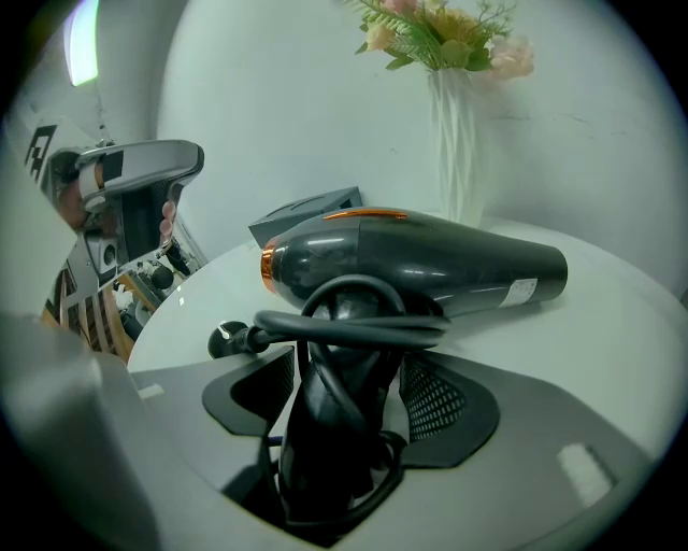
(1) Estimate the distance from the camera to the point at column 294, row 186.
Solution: 0.423 metres
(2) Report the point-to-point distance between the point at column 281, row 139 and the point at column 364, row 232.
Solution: 0.442 metres
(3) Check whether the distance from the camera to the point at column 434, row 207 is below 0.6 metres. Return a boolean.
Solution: true
